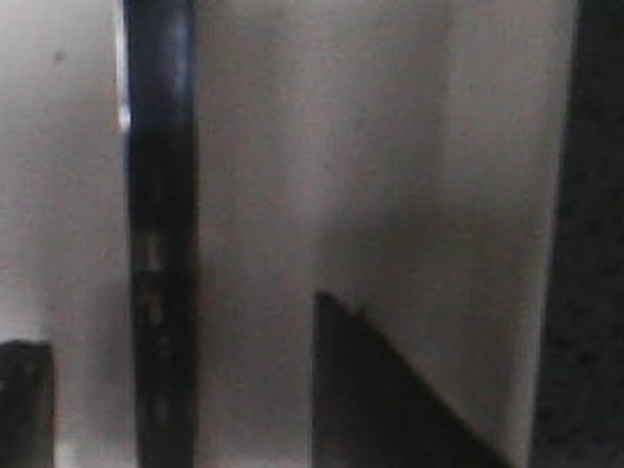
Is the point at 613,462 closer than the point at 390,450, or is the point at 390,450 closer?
the point at 390,450

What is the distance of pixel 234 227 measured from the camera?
126 millimetres

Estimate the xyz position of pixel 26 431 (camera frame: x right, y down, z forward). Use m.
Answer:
(-0.024, 0.017, 0.097)

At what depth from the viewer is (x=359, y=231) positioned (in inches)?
5.03

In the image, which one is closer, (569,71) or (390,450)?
(390,450)

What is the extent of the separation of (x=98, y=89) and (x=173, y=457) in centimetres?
4.5

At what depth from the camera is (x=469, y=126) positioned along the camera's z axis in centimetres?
12.3

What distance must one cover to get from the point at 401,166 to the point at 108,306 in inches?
1.43

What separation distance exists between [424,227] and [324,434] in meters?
0.027

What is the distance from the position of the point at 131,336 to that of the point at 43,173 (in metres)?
0.022

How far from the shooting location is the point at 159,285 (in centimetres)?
12.7

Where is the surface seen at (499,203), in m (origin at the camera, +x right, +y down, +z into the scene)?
(0.020, -0.003, 0.128)

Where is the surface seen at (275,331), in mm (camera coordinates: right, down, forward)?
(-4, 11, 132)

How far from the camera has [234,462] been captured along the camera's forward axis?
5.45 inches

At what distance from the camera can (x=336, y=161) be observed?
124mm

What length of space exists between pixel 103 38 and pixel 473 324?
0.052 metres

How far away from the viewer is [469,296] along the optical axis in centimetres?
13.2

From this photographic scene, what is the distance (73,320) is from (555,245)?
2.12 inches

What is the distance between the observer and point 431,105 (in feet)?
0.401

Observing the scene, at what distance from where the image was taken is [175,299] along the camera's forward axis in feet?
0.419
